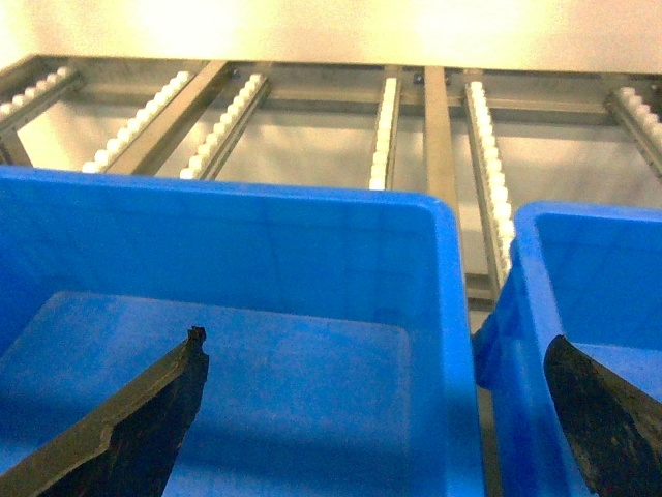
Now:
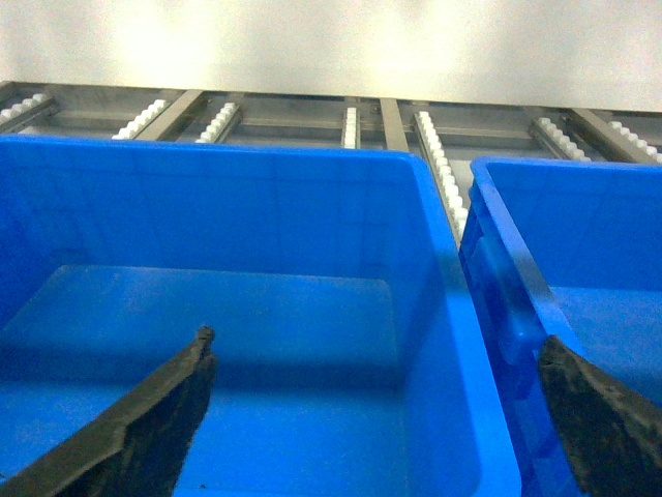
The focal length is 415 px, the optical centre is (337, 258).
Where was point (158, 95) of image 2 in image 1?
[181, 67]
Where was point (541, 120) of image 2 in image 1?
[622, 91]
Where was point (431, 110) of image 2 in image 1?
[486, 79]
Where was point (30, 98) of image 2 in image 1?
[54, 73]
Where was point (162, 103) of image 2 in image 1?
[186, 75]
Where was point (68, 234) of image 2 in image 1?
[57, 264]
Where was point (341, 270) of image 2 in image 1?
[353, 315]
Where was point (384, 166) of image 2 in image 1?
[400, 213]
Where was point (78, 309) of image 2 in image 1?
[67, 348]
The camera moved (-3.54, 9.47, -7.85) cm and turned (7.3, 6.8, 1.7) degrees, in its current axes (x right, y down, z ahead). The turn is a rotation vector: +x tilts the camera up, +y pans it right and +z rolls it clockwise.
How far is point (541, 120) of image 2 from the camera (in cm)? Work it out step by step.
Match in image 1: (622, 91)
Lens distortion: small
Corrected for the turn = (622, 91) rotated by (-7.3, -6.8, -1.7) degrees = (541, 152)
Disparity in y = 152 − 120 = 32 px
Pixels from centre = 152 − 258 = -106 px
Depth = (focal length × move down − pixels from centre × move ahead) / disparity = (415 × 9.47 − (-106) × (-7.85)) / 32 = (3930.05 − 832.1) / 32 = 3097.95 / 32 = 96.8 cm
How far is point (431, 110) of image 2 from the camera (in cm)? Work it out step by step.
Match in image 1: (486, 79)
Lens distortion: small
Corrected for the turn = (486, 79) rotated by (-7.3, -6.8, -1.7) degrees = (423, 140)
Disparity in y = 140 − 110 = 30 px
Pixels from centre = 140 − 258 = -118 px
Depth = (focal length × move down − pixels from centre × move ahead) / disparity = (415 × 9.47 − (-118) × (-7.85)) / 30 = (3930.05 − 926.3) / 30 = 3003.75 / 30 = 100.1 cm
